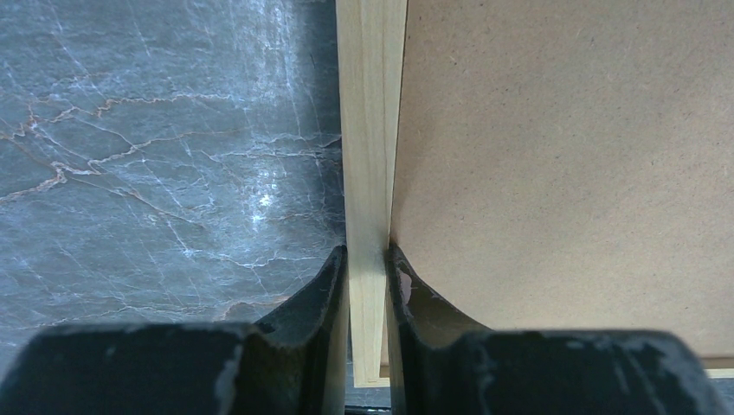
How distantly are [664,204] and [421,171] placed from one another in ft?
0.310

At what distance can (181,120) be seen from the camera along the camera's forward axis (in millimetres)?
115

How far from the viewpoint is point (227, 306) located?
0.192 metres

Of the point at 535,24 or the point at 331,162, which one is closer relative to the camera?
the point at 535,24

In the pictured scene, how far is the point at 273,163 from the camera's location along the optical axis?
128 mm

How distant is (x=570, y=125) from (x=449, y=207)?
0.048 m

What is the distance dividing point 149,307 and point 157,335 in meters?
0.188

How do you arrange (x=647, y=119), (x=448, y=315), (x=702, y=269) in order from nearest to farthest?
(x=448, y=315) → (x=647, y=119) → (x=702, y=269)

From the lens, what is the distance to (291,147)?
12.4 centimetres

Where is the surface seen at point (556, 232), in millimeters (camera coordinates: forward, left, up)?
(149, -73, -9)

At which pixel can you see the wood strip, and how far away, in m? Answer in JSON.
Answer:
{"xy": [370, 130], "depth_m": 0.111}

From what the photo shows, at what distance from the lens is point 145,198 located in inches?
5.41

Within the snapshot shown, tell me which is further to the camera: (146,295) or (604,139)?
(146,295)

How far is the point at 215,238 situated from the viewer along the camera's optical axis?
154mm

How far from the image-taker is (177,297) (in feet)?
0.604

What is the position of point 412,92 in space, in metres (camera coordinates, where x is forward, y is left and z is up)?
(0.108, -0.011, 0.033)

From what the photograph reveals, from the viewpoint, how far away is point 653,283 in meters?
0.175

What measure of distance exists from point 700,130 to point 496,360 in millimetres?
132
